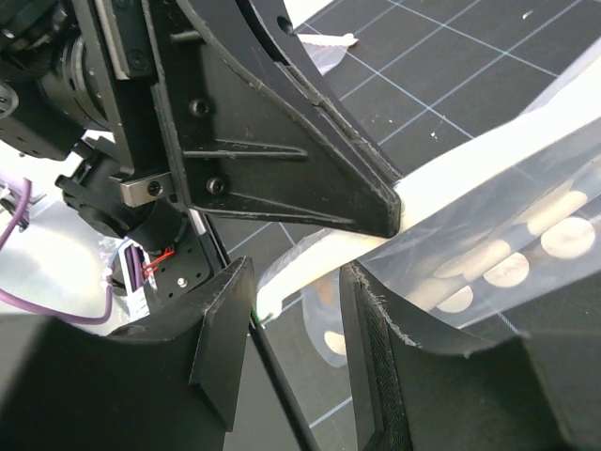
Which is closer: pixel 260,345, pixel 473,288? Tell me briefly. Pixel 473,288 is closer to the camera.
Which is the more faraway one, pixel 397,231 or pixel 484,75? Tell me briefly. Pixel 484,75 lies farther out.
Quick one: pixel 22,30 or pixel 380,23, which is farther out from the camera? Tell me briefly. Pixel 380,23 is the more distant one.
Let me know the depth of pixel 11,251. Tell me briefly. Close to 61.1 centimetres.
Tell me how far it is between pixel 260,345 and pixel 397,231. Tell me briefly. Roughly 27.6 centimetres.
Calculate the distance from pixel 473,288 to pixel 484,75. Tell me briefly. About 25.5 centimetres apart.
